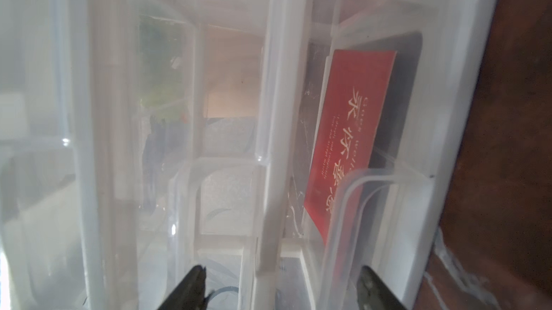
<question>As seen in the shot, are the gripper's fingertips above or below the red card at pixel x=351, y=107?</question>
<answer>In the shot, the gripper's fingertips are below the red card at pixel x=351, y=107.</answer>
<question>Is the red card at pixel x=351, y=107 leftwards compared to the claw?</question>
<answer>No</answer>
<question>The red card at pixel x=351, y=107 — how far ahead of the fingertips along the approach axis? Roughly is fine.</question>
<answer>Still 3 inches.</answer>
